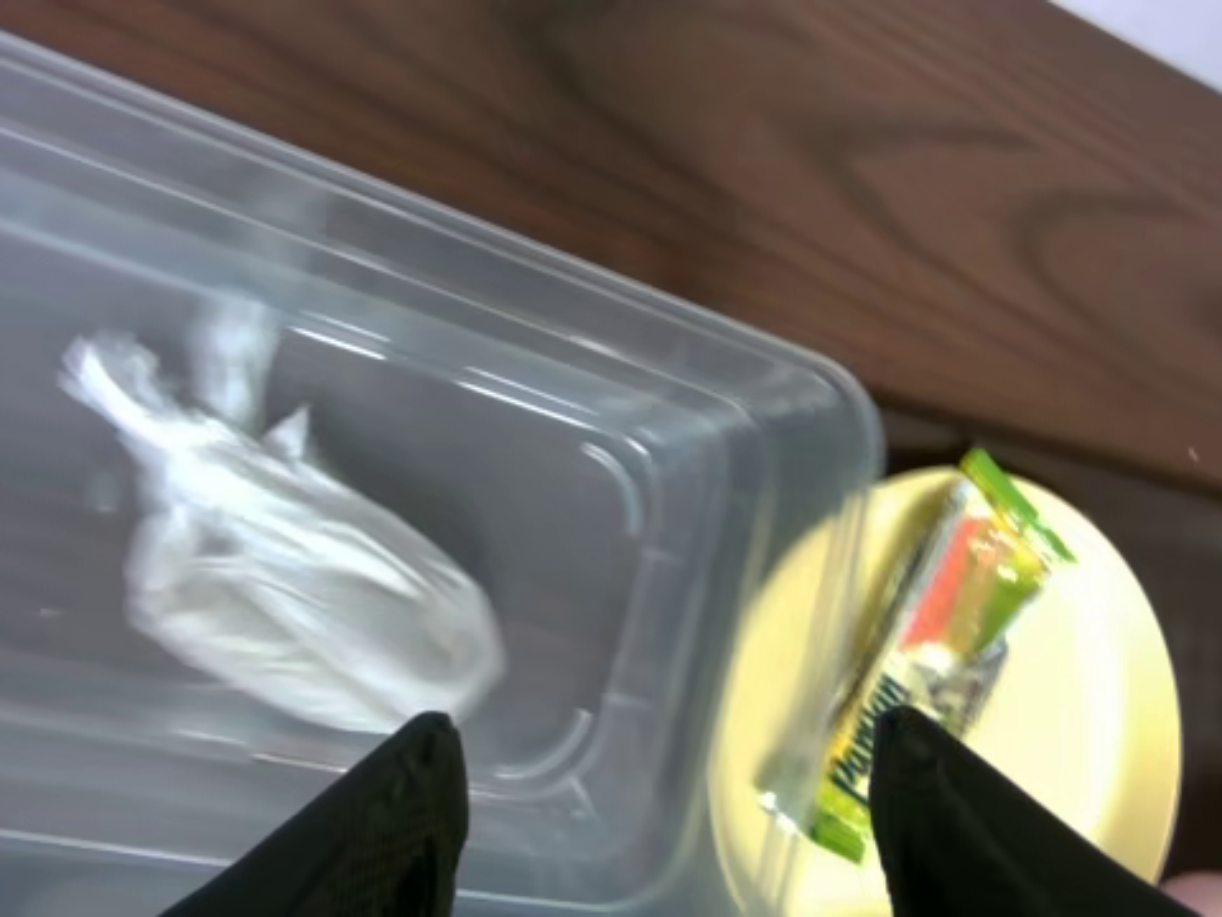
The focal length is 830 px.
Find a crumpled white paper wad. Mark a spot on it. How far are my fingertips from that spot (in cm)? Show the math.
Where the fingertips would meet: at (649, 752), depth ≈ 9.5 cm
Crumpled white paper wad: at (273, 566), depth ≈ 20.9 cm
Forward = object depth - fingertip depth = 20.9 - 9.5 = 11.4 cm
Right of the fingertips ≈ -9.6 cm
Down from the fingertips ≈ -0.7 cm
Straight-line distance = sqrt(forward^2 + right^2 + down^2) = sqrt(11.4^2 + (-9.6)^2 + (-0.7)^2) = 14.9 cm
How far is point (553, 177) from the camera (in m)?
0.264
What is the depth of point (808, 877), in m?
0.269
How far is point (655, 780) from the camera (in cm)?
25.2
